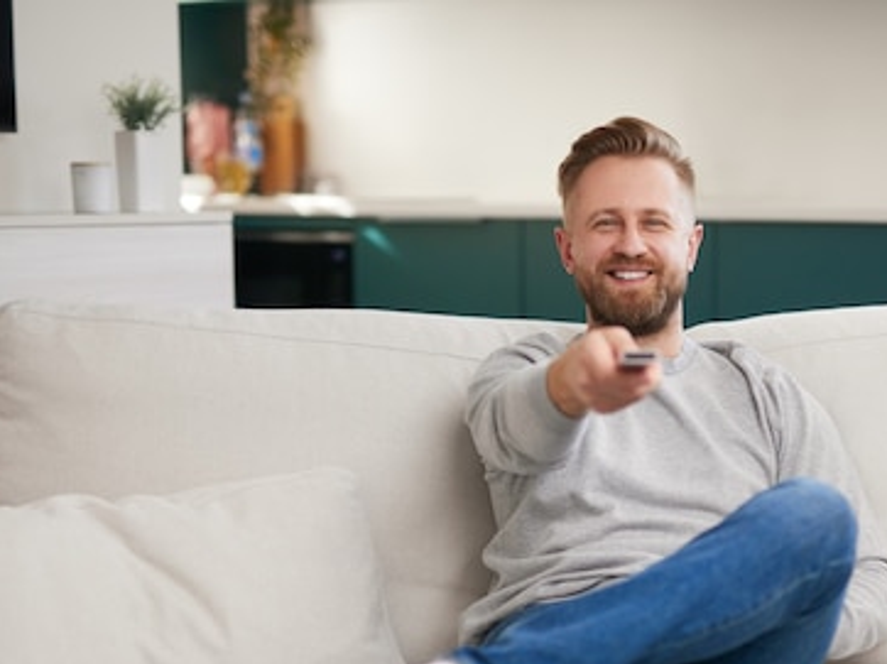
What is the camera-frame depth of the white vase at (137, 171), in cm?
486.3
